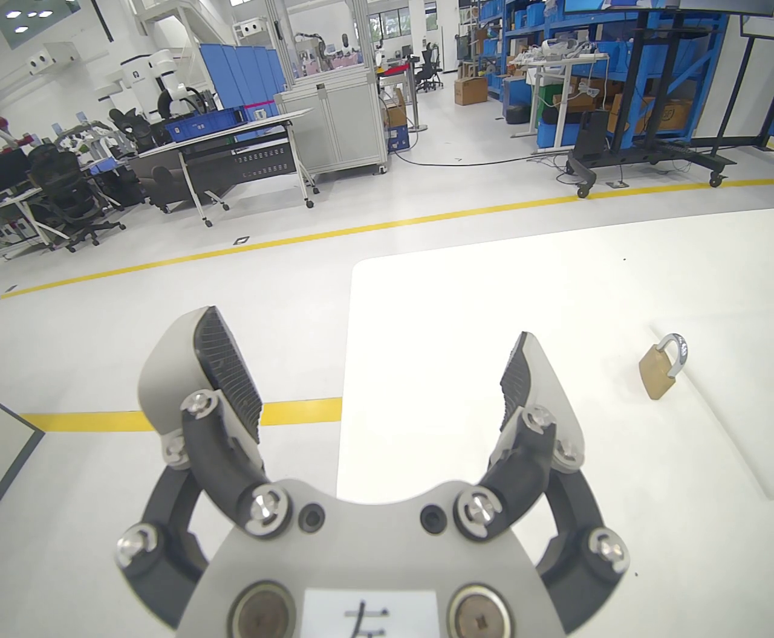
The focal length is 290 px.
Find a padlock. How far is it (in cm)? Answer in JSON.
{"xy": [656, 371], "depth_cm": 26.3}
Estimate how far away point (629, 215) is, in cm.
170.7
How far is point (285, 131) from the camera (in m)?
2.448
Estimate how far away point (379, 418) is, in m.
0.307
